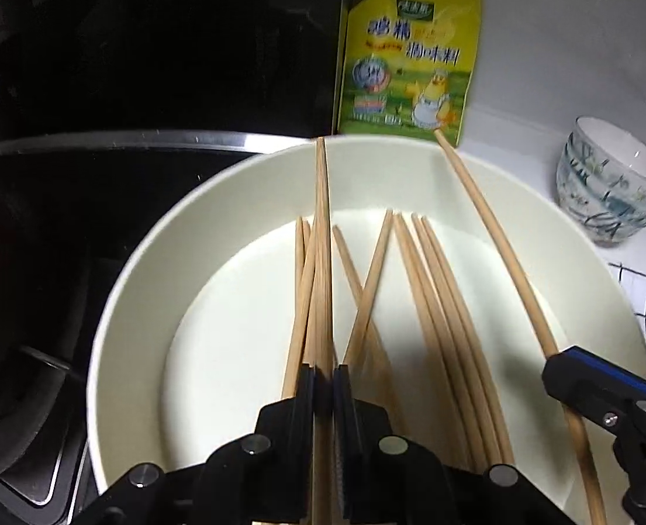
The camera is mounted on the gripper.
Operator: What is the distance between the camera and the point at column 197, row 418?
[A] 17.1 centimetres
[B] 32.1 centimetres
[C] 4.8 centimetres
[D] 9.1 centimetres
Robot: [A]
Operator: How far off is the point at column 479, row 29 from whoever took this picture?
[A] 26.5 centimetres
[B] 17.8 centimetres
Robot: [A]
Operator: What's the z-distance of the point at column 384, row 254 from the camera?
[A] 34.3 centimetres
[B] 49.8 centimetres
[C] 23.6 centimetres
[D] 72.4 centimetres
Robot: [C]
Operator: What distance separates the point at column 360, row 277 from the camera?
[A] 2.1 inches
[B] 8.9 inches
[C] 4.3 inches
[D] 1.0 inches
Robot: [B]
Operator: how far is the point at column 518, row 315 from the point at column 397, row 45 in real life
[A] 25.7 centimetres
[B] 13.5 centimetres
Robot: [A]
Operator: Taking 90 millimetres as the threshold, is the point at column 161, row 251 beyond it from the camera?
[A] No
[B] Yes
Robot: [B]
